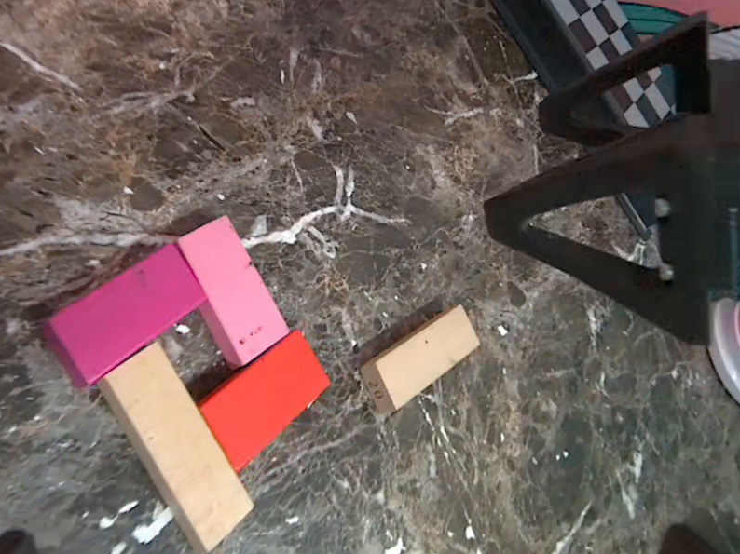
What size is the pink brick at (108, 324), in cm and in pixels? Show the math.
True size ≈ 6.1 cm
Edge pixels: (60, 358), (189, 270)
Size in pixels = √((189 - 60)² + (358 - 270)²) = 156 px
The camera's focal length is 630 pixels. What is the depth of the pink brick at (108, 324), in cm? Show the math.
Distance = focal length · true size / size in pixels = 630 · 6.1 / 156 = 24.6 cm
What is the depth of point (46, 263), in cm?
25.9
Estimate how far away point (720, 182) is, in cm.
17.5
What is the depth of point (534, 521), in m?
0.357
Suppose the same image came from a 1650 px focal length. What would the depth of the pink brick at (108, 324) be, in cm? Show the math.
Distance = focal length · true size / size in pixels = 1650 · 6.1 / 156 = 64.5 cm
